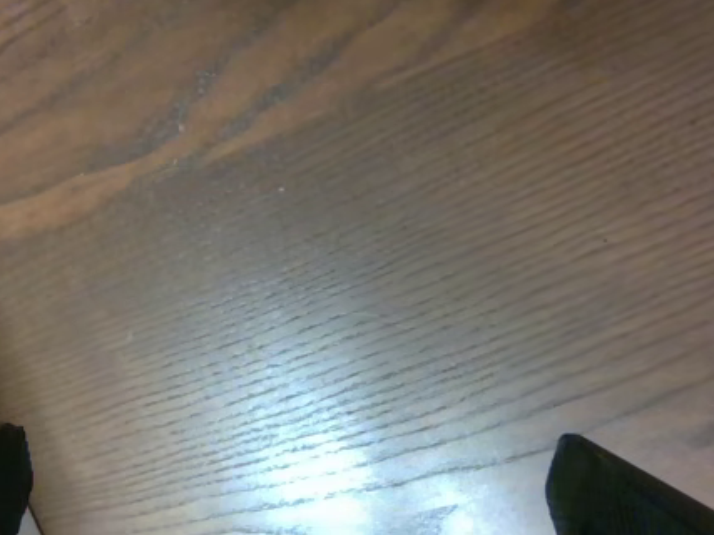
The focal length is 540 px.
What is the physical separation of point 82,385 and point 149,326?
0.049 meters

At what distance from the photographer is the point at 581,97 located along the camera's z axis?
8.10 inches

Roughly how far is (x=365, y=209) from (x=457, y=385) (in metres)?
0.083

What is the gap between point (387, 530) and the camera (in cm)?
25.2

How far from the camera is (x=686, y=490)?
240 mm

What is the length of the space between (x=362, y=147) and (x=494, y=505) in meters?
0.165

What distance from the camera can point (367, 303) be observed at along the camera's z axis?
0.227 metres

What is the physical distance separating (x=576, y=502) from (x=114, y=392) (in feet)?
0.705

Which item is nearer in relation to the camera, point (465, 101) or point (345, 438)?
point (465, 101)

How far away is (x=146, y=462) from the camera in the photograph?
25.2 centimetres

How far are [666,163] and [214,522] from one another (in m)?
0.246

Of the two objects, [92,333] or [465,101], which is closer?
[465,101]

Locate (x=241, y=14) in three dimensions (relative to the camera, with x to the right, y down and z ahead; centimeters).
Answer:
(-4.4, -9.6, 20.3)

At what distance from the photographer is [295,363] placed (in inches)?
9.25

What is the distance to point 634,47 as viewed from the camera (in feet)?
0.661

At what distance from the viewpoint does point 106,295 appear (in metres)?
0.233

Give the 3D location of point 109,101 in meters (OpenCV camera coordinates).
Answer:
(-0.102, -0.069, 0.213)

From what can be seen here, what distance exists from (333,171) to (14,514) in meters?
0.161

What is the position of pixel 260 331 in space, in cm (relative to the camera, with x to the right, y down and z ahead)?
(-4.2, 2.8, 23.3)

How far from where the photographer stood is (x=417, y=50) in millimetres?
204

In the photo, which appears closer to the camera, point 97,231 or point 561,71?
point 561,71
